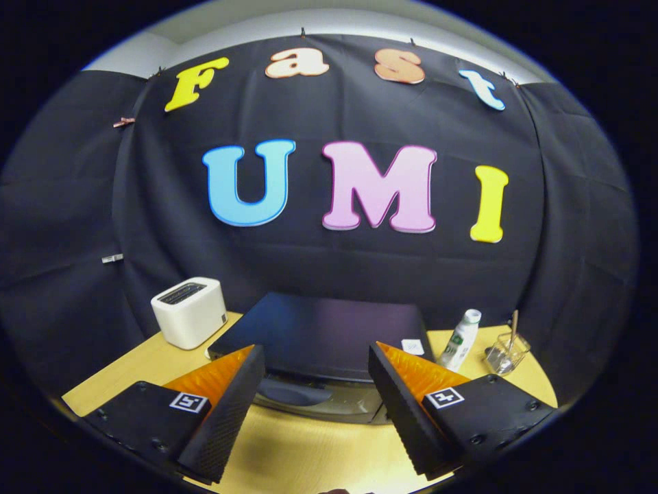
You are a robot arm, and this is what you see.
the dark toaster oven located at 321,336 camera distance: 11.9 inches
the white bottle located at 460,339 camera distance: 15.0 inches
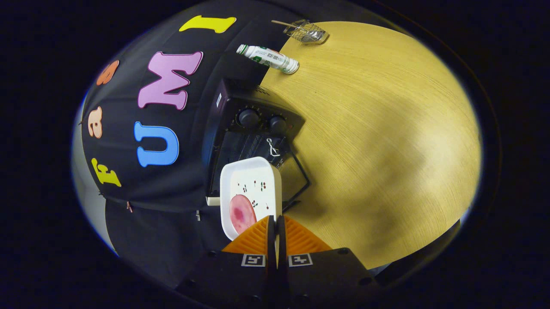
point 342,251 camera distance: 2.5 inches
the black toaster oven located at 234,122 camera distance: 9.4 inches
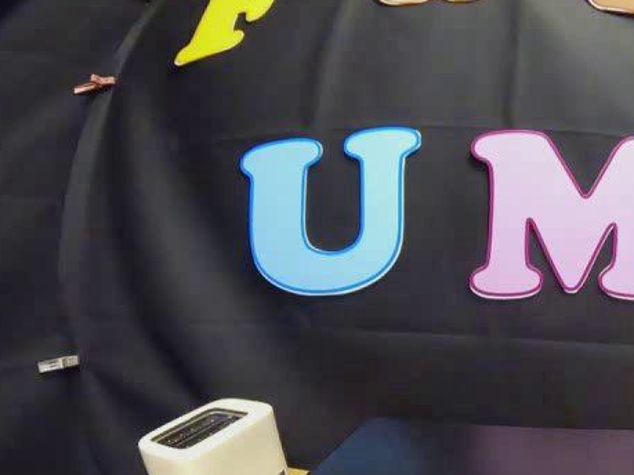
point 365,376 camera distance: 28.1 inches
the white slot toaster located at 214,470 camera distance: 19.3 inches
